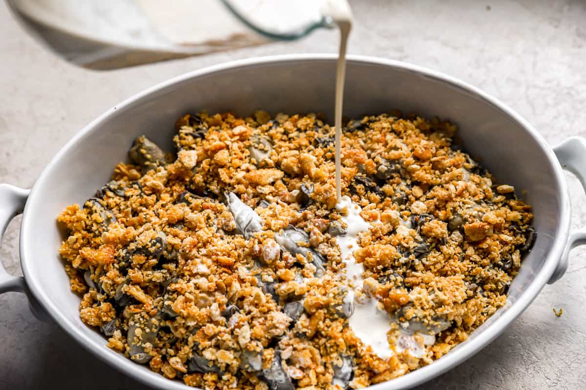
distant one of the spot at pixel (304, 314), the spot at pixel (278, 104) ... spot at pixel (278, 104)
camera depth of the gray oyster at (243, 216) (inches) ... 16.6
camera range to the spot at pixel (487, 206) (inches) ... 17.0
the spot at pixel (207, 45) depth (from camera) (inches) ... 13.3
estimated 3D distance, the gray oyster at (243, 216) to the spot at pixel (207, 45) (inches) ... 4.4
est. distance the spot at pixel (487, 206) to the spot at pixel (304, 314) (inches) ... 4.5
